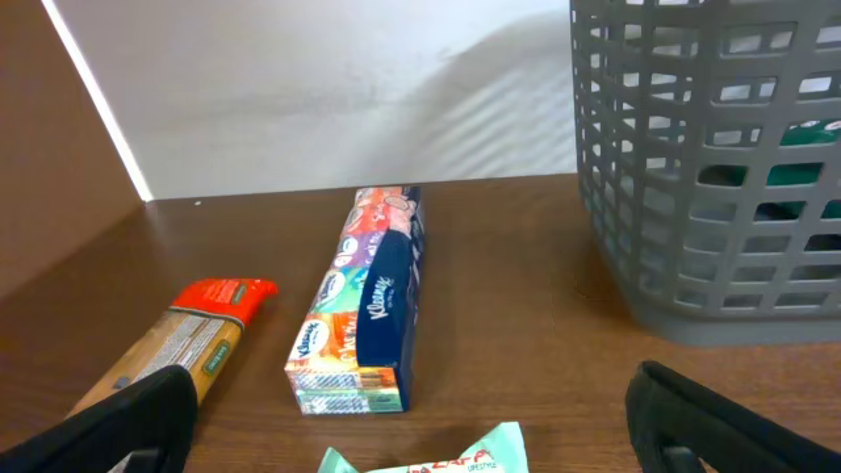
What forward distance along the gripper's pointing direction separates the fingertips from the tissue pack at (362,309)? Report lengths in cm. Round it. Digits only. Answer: 18
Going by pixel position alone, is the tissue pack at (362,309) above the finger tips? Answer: Yes
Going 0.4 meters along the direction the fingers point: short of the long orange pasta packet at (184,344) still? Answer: No
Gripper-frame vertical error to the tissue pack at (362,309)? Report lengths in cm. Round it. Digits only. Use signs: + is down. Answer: 11
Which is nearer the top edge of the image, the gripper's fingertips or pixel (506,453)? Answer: The gripper's fingertips
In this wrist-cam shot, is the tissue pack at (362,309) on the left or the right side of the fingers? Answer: left
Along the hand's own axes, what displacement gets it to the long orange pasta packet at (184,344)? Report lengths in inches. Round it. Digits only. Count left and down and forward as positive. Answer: 7, 6, 7
